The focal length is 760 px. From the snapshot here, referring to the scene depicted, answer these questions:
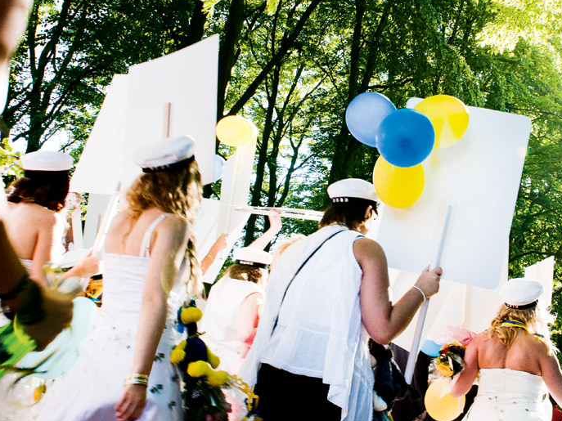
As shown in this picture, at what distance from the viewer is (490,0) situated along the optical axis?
1244 cm

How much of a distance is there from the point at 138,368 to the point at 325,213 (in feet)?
4.35

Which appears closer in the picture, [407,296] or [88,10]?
[407,296]

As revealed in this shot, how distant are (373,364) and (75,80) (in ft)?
49.3

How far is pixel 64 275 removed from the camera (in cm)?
214

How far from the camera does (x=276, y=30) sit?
19.9 meters

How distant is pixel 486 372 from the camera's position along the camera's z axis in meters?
5.41

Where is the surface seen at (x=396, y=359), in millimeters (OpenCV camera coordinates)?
(1041, 1340, 6851)

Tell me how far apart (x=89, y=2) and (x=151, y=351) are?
46.9ft

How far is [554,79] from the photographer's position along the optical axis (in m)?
19.4

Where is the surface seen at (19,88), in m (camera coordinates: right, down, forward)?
(-5.89, -2.77, 17.80)

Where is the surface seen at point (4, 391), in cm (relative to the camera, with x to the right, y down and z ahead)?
(-68, 45, 200)

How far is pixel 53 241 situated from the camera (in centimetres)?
420

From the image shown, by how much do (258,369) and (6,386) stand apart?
5.34 ft

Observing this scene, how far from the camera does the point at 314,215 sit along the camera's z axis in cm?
558

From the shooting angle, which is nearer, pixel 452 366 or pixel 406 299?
pixel 406 299

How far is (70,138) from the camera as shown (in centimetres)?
2079

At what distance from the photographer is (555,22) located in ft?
37.3

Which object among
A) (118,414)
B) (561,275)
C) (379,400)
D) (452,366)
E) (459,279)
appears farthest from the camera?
(561,275)

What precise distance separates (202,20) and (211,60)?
8.22 meters

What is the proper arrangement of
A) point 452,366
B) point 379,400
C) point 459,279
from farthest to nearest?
point 452,366 → point 459,279 → point 379,400

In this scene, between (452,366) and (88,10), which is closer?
(452,366)

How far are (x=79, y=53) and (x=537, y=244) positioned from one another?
49.4ft
